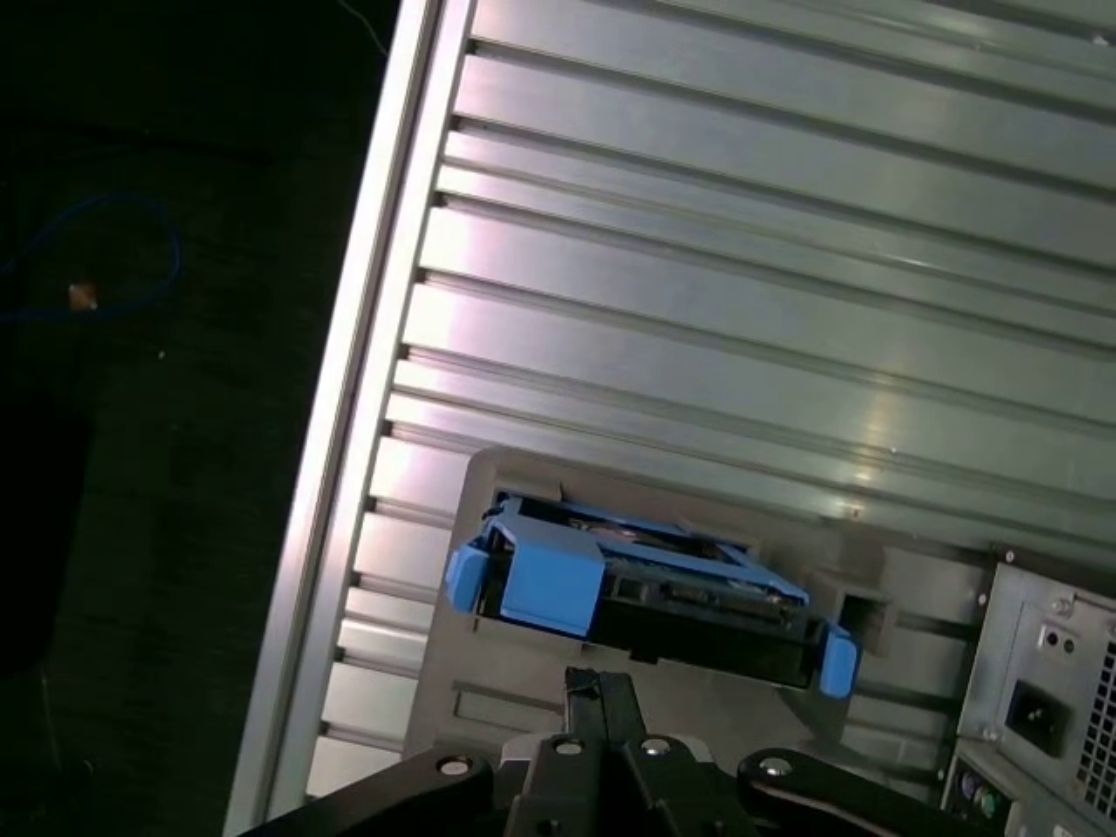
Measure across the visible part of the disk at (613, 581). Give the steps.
Physical span ≈ 11.3 cm
Edges: (467, 544), (855, 643)
Span in pixels = √((855 − 467)² + (643 − 544)²) = 400 px
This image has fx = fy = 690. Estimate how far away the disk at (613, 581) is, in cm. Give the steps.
Depth = focal length × physical span / span in pixels = 690 × 11.3 / 400 = 19.5 cm
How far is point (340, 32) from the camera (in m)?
1.149
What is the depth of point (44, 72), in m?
1.142
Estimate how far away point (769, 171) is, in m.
0.350
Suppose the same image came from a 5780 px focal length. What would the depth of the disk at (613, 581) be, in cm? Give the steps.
Depth = focal length × physical span / span in pixels = 5780 × 11.3 / 400 = 163.3 cm
